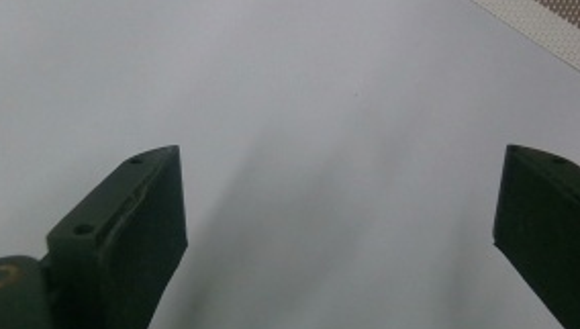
How much depth separates the surface at x=54, y=305 from the surface at x=274, y=117?

7.7 cm

The surface at x=68, y=307 and the surface at x=150, y=11: which one is nearer to the camera?

the surface at x=68, y=307

Between the surface at x=274, y=117 and the surface at x=68, y=307, what's the distance?

8.9 cm

Please report the distance between the lens and the surface at x=278, y=86.

14.4 cm

Distance of the surface at x=536, y=313 from the lens?

13.9 cm

How far away does the surface at x=331, y=250 sit from the point where this was shot?

13.7 cm

